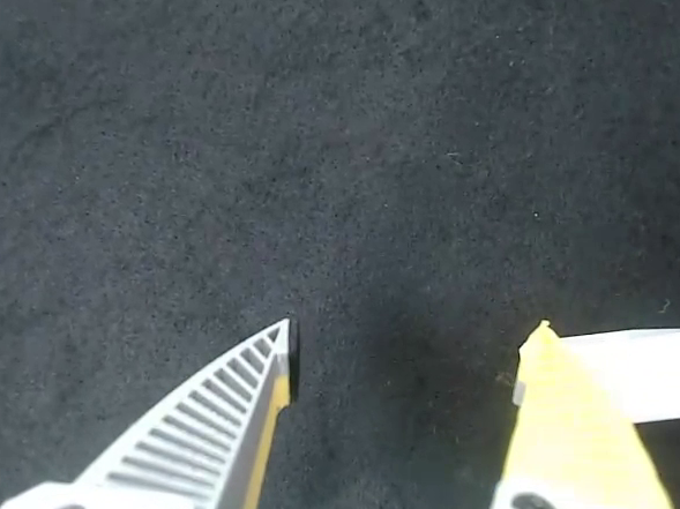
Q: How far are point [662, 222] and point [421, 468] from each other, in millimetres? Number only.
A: 102
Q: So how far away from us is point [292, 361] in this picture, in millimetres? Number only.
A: 122
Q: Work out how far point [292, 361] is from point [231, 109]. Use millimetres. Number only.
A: 87
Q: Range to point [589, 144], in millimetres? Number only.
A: 162
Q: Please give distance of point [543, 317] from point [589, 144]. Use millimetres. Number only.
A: 54
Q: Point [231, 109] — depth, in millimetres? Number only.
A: 166
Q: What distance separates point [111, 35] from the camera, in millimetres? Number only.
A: 168
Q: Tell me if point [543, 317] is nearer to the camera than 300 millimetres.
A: yep
